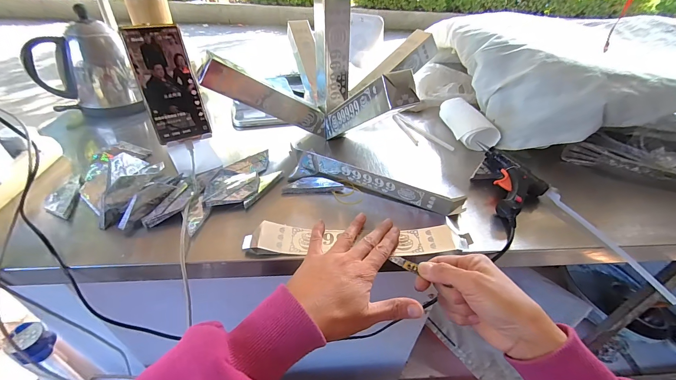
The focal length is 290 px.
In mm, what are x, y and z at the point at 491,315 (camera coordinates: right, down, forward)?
(138, 112, 263)

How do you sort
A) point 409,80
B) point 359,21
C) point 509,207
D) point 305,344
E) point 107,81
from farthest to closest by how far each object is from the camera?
point 359,21
point 107,81
point 509,207
point 409,80
point 305,344

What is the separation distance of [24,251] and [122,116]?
34.8 cm

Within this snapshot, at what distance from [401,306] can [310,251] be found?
0.368 feet

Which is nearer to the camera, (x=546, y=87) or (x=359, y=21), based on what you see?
(x=546, y=87)

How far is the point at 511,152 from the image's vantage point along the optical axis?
54.6 cm

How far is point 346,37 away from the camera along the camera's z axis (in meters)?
0.443

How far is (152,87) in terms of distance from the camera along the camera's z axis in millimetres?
402

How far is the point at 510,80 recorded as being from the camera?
1.691 feet

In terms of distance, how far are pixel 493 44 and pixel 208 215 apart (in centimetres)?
57.4

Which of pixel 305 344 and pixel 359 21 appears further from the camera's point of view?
pixel 359 21

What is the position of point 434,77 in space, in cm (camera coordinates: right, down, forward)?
(22.5, -26.3, 69.0)

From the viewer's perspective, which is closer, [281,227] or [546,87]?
[281,227]

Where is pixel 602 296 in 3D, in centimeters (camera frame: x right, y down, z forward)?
(97.5, 39.4, 108.5)

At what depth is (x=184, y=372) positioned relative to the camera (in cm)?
20.5

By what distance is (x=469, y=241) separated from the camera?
355 mm

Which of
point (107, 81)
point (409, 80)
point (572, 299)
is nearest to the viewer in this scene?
point (409, 80)

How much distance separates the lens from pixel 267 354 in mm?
221

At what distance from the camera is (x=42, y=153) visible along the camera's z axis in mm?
433

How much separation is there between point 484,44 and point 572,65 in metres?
0.150

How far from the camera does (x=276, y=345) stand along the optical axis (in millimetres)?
225

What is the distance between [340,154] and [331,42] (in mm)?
179

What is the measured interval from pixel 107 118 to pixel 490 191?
71.8 centimetres
